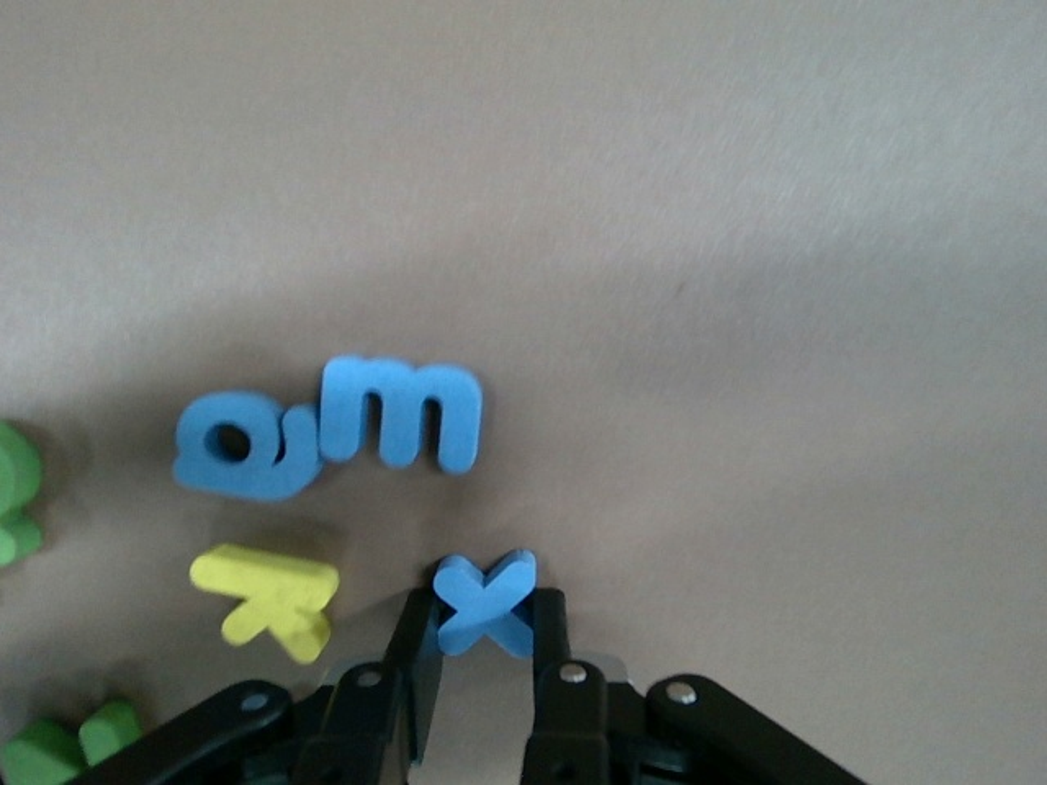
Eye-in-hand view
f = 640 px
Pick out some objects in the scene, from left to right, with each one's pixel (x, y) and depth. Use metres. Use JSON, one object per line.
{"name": "yellow letter", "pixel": [283, 596], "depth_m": 0.149}
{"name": "blue letter m", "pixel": [349, 383], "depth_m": 0.143}

